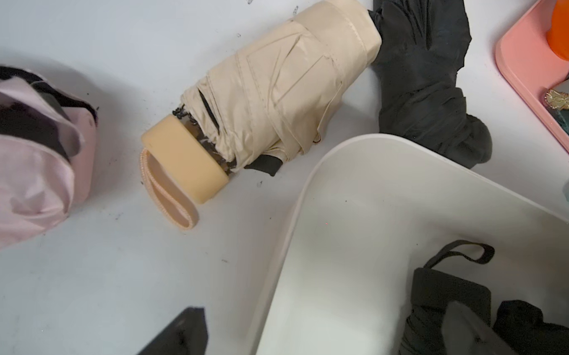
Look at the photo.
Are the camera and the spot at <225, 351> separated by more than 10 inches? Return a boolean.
False
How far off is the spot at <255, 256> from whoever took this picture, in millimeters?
196 millimeters.
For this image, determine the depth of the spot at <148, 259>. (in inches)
7.3 inches.
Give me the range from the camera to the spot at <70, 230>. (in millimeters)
184 millimeters.
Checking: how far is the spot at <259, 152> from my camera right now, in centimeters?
19.2 centimeters.
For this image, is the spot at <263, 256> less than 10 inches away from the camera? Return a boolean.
True
